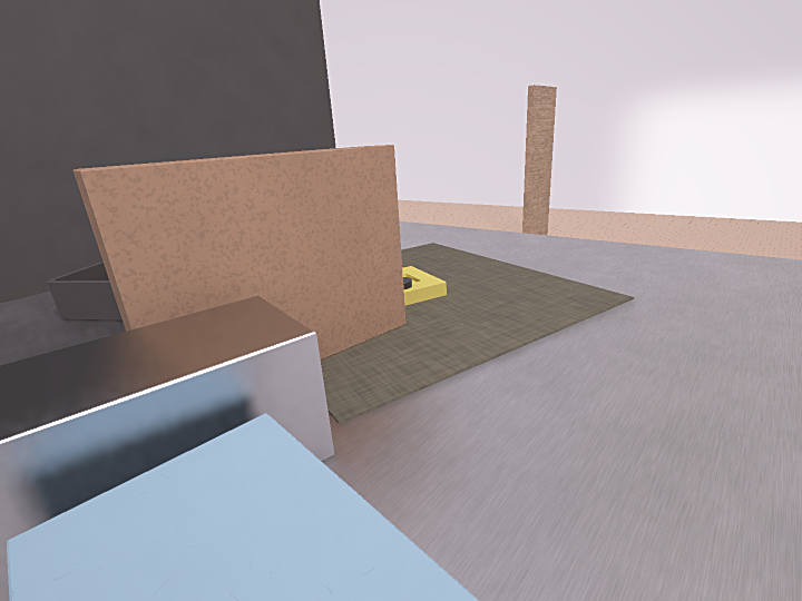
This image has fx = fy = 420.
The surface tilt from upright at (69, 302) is 0 deg.
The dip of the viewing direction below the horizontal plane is 21 deg.
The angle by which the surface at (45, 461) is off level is 90 deg.
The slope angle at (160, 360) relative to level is 0 deg.
